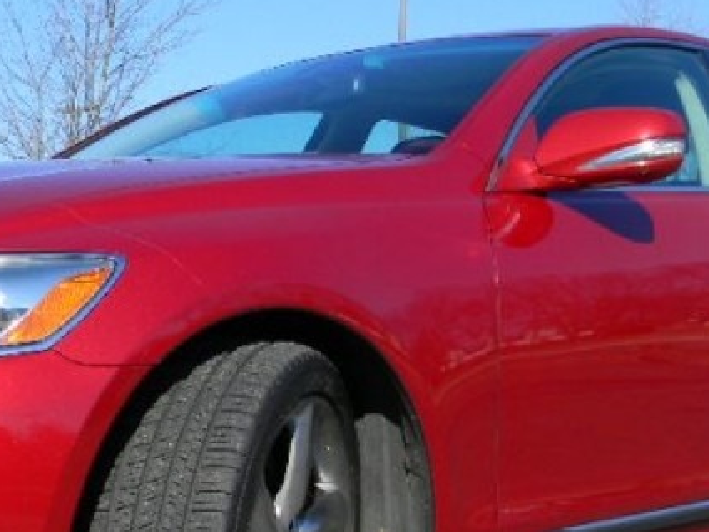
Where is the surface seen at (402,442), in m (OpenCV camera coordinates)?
(0.09, 0.35, 2.82)

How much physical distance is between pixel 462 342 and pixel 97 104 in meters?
12.7

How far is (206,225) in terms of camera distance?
249 cm

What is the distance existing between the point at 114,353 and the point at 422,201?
89 centimetres

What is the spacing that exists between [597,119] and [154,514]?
1.39 meters

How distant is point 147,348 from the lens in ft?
7.49

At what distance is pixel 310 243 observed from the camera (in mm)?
2626

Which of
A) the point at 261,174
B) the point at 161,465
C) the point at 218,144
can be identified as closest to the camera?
the point at 161,465

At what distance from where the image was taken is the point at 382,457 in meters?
2.85

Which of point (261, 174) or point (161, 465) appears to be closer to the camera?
point (161, 465)

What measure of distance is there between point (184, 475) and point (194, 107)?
74.0 inches

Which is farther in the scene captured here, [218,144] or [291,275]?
[218,144]

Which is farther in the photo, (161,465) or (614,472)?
(614,472)

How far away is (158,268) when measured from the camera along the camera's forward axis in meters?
2.35

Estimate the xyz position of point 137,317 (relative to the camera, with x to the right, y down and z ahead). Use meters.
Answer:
(-0.36, 0.08, 2.29)

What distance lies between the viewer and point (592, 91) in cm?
362

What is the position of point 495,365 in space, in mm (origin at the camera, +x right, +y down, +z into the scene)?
(285, 203, 2909)

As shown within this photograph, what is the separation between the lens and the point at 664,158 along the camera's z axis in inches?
122

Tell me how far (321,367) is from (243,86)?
65.4 inches

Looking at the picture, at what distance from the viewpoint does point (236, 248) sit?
97.9 inches

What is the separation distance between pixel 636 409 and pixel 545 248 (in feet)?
1.47

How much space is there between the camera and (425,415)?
2.77m

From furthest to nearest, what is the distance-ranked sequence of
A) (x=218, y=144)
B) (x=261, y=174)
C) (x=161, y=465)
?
(x=218, y=144) → (x=261, y=174) → (x=161, y=465)
